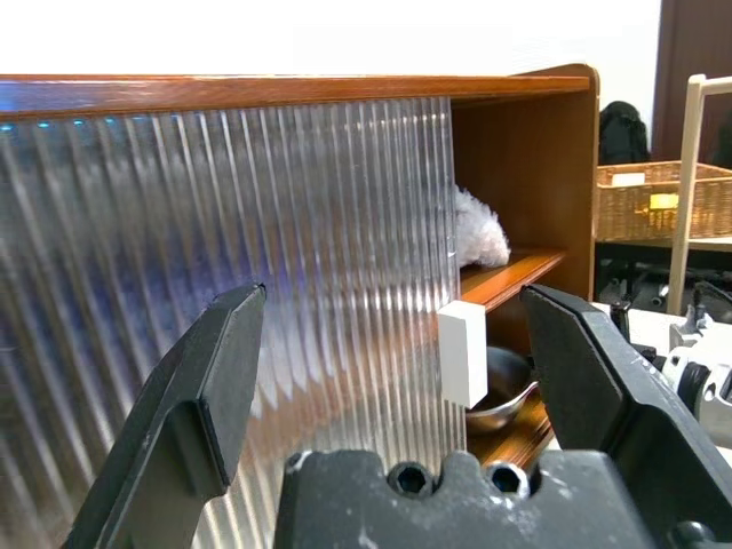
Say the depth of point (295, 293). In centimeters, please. 21.7
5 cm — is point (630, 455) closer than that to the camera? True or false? false
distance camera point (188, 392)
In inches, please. 2.7
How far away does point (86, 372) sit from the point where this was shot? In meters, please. 0.159
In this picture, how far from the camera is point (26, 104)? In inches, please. 5.0
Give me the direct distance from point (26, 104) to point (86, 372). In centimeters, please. 8.9
